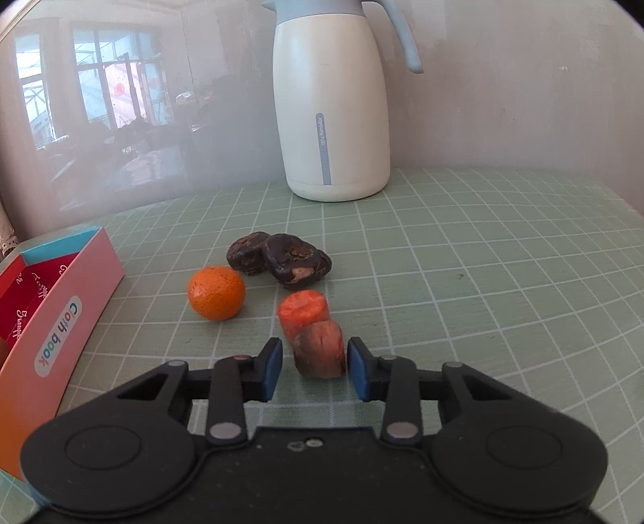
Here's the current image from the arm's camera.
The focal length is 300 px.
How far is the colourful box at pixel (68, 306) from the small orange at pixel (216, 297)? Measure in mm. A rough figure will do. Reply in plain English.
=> The colourful box at pixel (68, 306) and the small orange at pixel (216, 297) are 130 millimetres apart.
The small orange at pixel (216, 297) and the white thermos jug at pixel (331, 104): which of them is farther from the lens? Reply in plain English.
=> Of the small orange at pixel (216, 297) and the white thermos jug at pixel (331, 104), the one farther from the camera is the white thermos jug.
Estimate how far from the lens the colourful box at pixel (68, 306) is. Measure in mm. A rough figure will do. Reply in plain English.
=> Along the camera's viewing axis, the colourful box at pixel (68, 306) is 172 millimetres out.
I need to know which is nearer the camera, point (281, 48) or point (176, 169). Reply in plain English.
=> Of point (281, 48) and point (176, 169), nearest the camera position is point (281, 48).
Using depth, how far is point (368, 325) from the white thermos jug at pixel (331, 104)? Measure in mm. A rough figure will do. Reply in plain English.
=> The distance of point (368, 325) from the white thermos jug at pixel (331, 104) is about 213 millimetres.
